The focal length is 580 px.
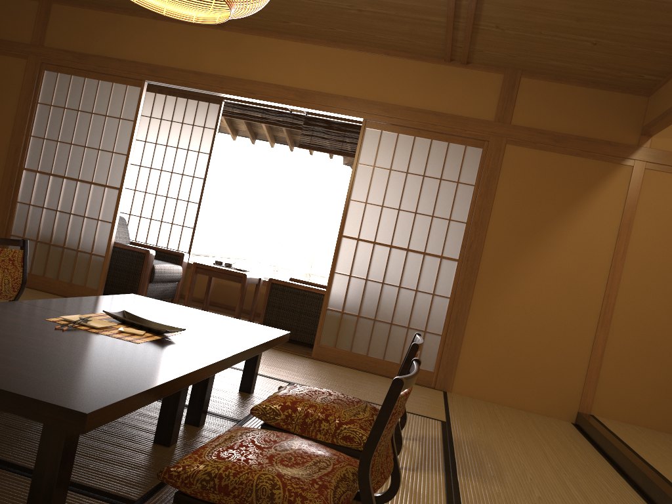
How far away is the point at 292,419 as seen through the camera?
2546 mm

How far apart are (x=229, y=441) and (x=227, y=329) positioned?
3.43 feet

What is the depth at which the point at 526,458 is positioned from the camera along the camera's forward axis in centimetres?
310

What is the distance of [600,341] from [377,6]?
9.34 ft

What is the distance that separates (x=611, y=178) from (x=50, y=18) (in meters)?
4.82

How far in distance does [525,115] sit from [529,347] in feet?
5.74

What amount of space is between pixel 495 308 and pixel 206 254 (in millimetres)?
6648

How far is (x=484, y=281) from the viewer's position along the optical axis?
174 inches

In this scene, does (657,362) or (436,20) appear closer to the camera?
(436,20)

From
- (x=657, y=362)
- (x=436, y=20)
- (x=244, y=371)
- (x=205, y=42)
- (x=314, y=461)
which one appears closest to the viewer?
(x=314, y=461)

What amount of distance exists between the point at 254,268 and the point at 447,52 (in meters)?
5.74

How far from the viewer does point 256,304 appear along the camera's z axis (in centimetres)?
580

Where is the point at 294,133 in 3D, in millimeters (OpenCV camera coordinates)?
(-555, -1760, 7873)

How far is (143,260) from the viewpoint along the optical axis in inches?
207

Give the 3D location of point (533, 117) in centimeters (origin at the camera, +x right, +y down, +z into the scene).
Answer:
(149, -110, 438)

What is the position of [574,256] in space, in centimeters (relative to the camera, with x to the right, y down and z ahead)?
(177, -5, 432)

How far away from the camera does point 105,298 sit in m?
3.10

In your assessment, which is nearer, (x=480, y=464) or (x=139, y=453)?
(x=139, y=453)

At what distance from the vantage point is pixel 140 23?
4921 millimetres

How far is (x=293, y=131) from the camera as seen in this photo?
7.84m

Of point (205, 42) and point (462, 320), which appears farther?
point (205, 42)

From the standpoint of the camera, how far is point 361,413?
8.89 feet

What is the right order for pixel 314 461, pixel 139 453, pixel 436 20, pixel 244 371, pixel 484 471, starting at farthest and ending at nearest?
pixel 436 20
pixel 244 371
pixel 484 471
pixel 139 453
pixel 314 461
